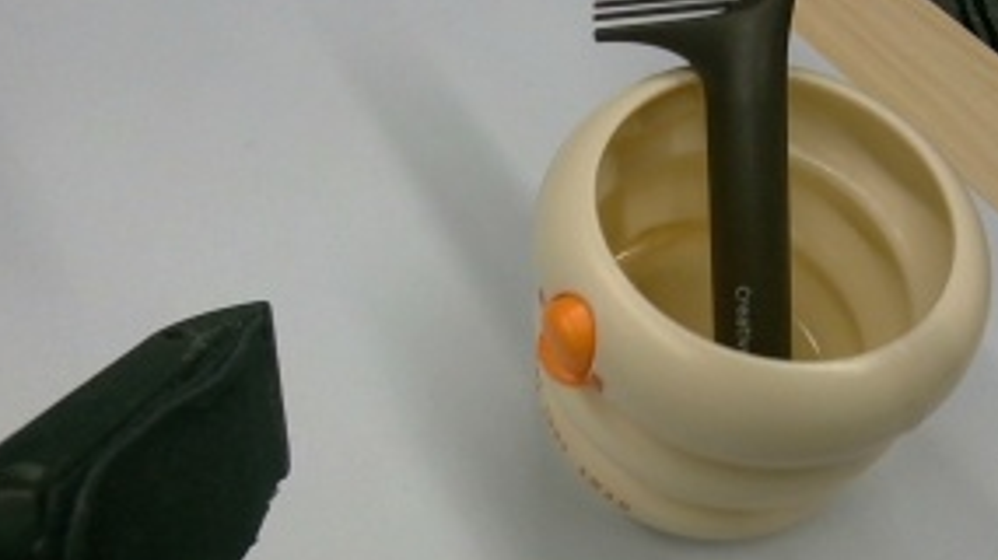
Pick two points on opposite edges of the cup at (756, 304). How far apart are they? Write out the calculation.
Real size ≈ 9.1 cm
Edges: (541, 304), (985, 304)
Apparent size = 985 - 541 = 444 px
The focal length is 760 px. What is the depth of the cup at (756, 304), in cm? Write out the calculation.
Distance = focal length · real size / apparent size = 760 · 9.1 / 444 = 15.6 cm
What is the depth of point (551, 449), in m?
0.23
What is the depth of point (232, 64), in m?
0.31
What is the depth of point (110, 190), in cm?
27.8
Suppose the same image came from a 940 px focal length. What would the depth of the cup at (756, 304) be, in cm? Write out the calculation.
Distance = focal length · real size / apparent size = 940 · 9.1 / 444 = 19.3 cm
